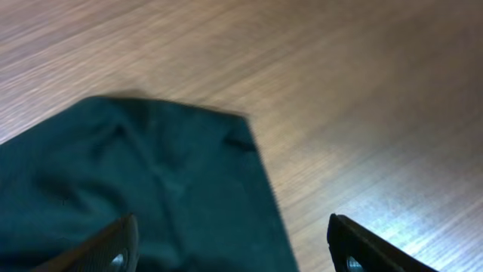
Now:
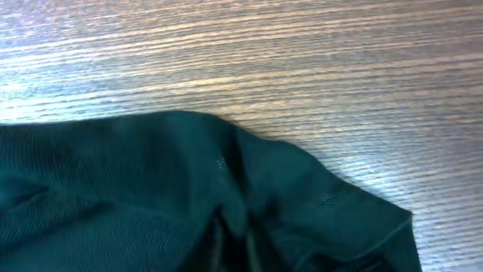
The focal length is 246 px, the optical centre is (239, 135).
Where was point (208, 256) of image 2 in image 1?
on the gripper
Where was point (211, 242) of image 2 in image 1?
on the gripper
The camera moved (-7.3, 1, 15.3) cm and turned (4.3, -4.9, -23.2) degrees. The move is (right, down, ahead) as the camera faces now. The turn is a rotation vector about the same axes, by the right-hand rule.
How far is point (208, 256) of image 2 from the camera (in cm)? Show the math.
Same point in image 1: it moves with the camera, so can't triangulate
Estimated depth ~ 6.1 cm
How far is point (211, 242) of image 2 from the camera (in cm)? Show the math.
Same point in image 1: it moves with the camera, so can't triangulate
Estimated depth ~ 6.8 cm
